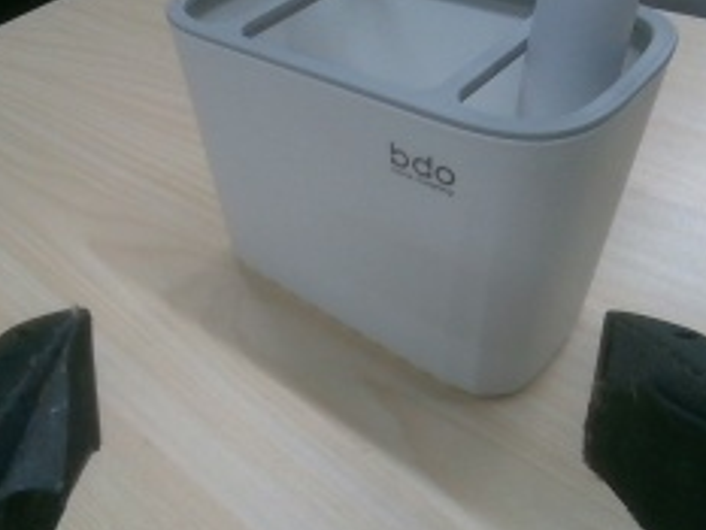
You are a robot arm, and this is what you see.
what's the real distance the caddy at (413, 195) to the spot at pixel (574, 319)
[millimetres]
91
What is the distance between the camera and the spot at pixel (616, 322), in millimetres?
96
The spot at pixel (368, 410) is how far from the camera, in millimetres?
236
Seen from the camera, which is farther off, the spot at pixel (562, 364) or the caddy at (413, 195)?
spot at pixel (562, 364)
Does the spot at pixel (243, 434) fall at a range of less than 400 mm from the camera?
yes
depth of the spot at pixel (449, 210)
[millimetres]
181
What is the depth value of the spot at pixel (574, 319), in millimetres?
241
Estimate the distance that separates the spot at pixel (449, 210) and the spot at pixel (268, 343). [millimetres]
108
